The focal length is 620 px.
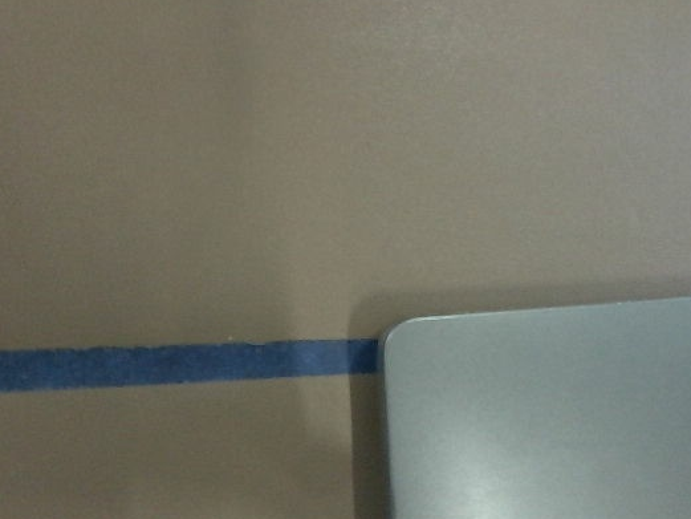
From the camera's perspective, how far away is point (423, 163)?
0.186m

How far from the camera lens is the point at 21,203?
0.155 meters

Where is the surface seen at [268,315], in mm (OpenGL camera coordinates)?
(-21, -15, -171)

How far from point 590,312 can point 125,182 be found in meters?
0.141

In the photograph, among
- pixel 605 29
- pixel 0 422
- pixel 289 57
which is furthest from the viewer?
pixel 605 29

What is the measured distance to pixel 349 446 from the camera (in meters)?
0.175

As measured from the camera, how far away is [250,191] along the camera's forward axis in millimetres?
171

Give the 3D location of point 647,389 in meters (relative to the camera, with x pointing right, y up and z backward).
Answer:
(0.097, -0.042, -0.195)

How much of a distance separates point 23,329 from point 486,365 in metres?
0.123

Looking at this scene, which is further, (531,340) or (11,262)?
(531,340)

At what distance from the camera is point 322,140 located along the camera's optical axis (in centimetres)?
17.7

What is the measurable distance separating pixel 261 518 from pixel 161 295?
0.065 m

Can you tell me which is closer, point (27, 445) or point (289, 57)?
point (27, 445)

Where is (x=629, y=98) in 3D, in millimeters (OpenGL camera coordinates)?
(98, 56, -209)

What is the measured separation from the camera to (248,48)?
0.566 ft

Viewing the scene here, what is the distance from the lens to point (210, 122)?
0.169m

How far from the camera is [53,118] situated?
15.8cm

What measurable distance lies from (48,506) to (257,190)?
0.094 meters

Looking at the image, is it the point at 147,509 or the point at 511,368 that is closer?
the point at 147,509

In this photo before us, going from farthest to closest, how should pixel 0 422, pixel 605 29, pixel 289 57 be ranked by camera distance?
pixel 605 29 > pixel 289 57 > pixel 0 422

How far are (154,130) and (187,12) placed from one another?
0.034 meters

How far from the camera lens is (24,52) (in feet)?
0.514

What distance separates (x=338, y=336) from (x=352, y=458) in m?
0.034
